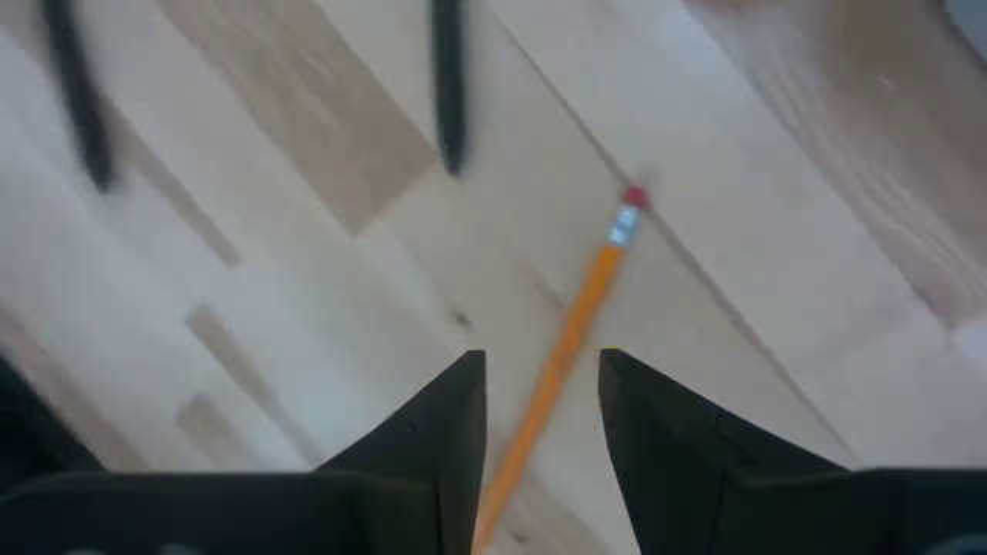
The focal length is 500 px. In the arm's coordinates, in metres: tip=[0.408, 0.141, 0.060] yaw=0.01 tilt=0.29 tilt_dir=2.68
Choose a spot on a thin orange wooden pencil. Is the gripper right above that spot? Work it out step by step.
Thin orange wooden pencil: at (565, 350)
Spot straight below the gripper: (576, 290)
Error right in the image ≈ -0.004 m
Error up in the image ≈ -0.023 m
Image right, in the arm's axes = (cos(yaw), sin(yaw)) = (cos(0.01), sin(0.01)) = (1.000, 0.010)
Image up, in the arm's axes = (-sin(yaw), cos(yaw)) = (-0.010, 1.000)
Move = error right × image right + error up × image up = -0.004 × (1.000, 0.010) + (-0.023) × (-0.010, 1.000) = (-0.004, -0.023) m
Goal = tip + move = (0.408, 0.141) + (-0.004, -0.023) = (0.404, 0.118) m
Length of the move = √((-0.004)² + (-0.023)²) = 0.023 m
Lined up (within 0.02 m)? 0.023 ≥ 0.02, so no
